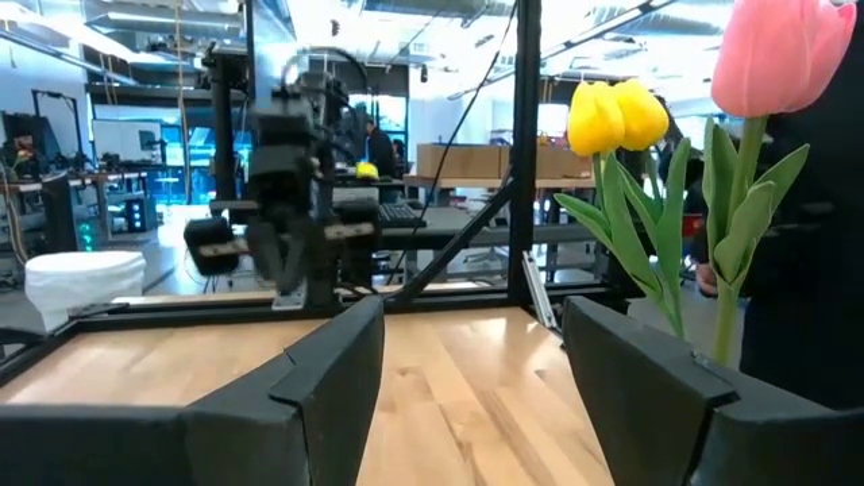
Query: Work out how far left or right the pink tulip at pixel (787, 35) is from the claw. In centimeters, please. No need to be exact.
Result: 12 cm to the right
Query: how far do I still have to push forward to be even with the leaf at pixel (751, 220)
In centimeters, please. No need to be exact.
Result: 10 cm
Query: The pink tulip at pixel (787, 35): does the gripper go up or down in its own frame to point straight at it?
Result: up
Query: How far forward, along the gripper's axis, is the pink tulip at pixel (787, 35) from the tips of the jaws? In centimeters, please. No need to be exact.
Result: 7 cm
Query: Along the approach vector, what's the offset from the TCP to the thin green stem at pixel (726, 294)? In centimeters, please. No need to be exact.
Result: 11 cm
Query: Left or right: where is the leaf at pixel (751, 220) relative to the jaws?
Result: right
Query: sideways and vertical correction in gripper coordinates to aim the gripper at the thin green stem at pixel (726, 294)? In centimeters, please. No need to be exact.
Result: 15 cm to the right, then 5 cm down
